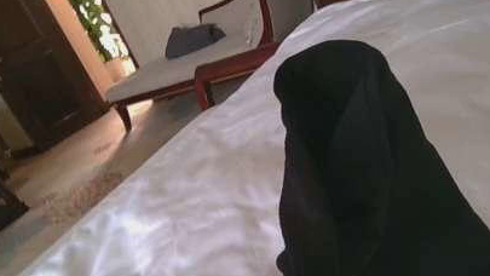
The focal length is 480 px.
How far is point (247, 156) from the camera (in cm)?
72.0
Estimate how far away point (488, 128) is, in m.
0.539
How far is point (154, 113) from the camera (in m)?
4.130
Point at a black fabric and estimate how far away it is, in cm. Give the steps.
Location: (185, 39)
Edge pixels: (167, 46), (218, 27)
Size in pixels = √((218 - 167)² + (46 - 27)²) = 54 px
Actual size ≈ 43.4 cm
Depth = focal length × actual size / size in pixels = 480 × 43.4 / 54 = 385.8 cm
